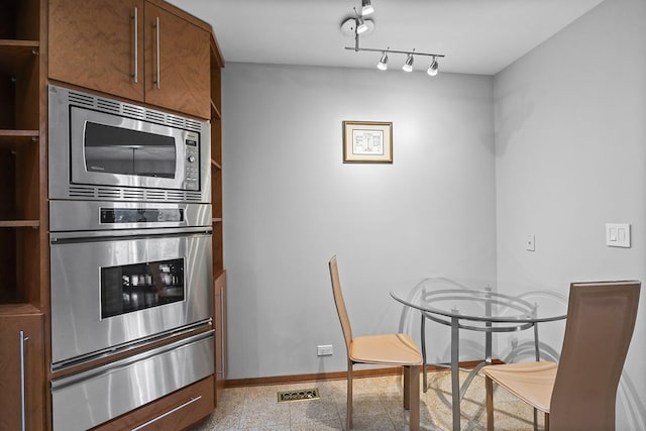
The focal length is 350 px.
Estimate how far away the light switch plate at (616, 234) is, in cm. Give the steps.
Endpoints: (605, 235), (630, 235)
Real span ≈ 14.0 cm
Span in pixels = 630 − 605 = 25 px
Distance from the camera = focal length × real span / span in pixels = 350 × 14.0 / 25 = 196.0 cm
